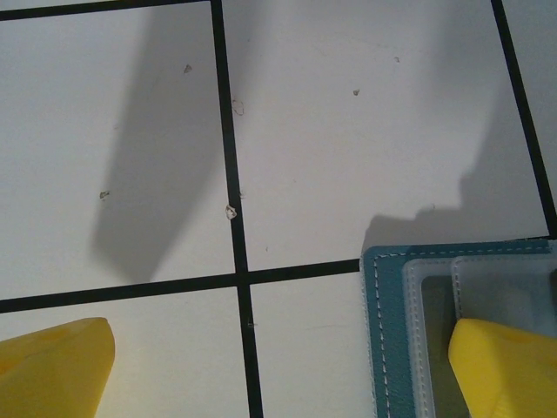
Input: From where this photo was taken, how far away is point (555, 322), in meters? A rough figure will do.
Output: The depth is 0.10 meters.
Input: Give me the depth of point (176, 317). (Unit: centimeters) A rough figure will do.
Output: The depth is 10 centimeters.
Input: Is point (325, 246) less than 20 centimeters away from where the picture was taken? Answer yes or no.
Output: Yes.
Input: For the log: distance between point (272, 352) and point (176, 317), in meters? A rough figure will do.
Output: They're about 0.03 meters apart.
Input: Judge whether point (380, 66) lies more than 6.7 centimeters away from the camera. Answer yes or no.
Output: Yes.
